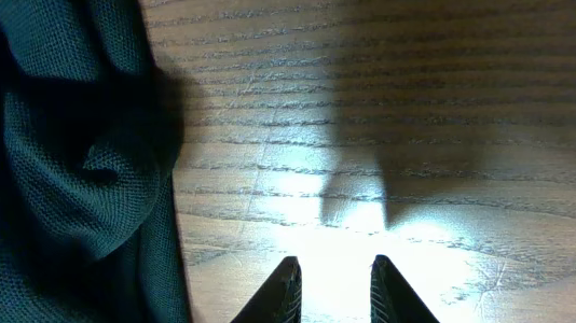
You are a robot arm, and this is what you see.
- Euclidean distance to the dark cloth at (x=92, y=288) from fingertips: 83mm
